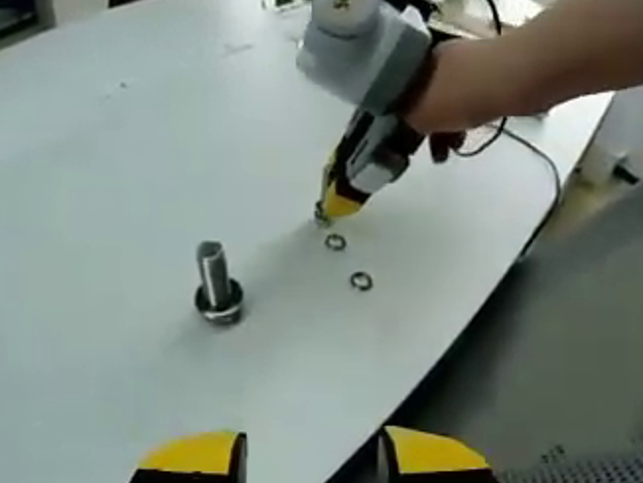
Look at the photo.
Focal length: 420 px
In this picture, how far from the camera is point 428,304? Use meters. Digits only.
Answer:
0.332
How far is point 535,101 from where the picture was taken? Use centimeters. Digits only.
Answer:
21.7
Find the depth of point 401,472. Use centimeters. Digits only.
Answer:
8.6
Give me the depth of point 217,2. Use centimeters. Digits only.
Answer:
95.8
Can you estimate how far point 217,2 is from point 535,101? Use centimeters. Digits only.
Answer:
100.6
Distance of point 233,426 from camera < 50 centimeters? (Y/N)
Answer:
Y
